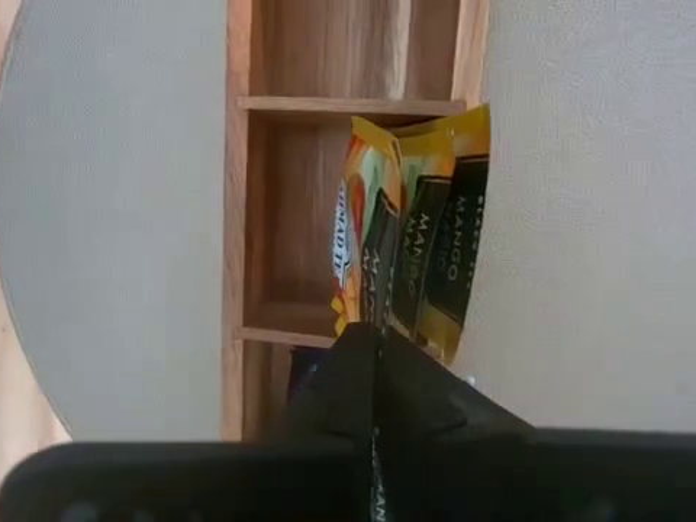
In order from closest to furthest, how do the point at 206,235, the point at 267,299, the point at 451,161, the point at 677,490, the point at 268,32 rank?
the point at 677,490
the point at 451,161
the point at 268,32
the point at 267,299
the point at 206,235

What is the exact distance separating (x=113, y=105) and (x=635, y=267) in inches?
8.94

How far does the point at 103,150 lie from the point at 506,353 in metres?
0.197

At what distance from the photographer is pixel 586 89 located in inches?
7.07

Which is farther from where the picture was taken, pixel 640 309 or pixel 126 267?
pixel 126 267

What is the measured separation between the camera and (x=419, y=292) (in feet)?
0.402

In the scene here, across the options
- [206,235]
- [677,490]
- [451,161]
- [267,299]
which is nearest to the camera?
[677,490]

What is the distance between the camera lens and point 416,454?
2.69 inches

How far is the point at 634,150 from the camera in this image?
18.1 cm

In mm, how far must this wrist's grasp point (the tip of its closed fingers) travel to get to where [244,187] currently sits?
72

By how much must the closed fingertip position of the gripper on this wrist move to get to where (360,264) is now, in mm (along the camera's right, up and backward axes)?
(-1, 18, -22)

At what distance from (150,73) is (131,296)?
0.329 ft

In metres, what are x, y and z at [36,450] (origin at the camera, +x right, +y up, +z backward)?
(-0.165, -0.100, -0.237)

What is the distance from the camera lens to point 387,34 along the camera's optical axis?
0.179 meters

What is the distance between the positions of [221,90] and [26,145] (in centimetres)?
9.9

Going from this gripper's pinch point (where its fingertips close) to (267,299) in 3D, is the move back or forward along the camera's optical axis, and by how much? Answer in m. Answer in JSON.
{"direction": "forward", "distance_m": 0.075}

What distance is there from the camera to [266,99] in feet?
0.479

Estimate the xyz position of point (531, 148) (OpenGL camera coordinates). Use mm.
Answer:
(71, 43, -185)

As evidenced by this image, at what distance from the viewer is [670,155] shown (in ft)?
0.591

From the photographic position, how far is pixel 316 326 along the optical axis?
0.551 feet

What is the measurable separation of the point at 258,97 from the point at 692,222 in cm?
16.6

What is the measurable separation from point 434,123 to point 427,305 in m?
0.047

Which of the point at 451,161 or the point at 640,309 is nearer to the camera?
the point at 451,161

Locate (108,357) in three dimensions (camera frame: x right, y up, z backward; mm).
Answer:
(-117, -47, -222)

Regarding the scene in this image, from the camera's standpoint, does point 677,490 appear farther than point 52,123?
No

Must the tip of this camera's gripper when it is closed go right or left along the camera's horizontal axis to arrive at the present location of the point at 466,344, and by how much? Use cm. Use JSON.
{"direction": "right", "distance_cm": 4.5}

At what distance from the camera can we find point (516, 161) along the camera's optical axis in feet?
0.612
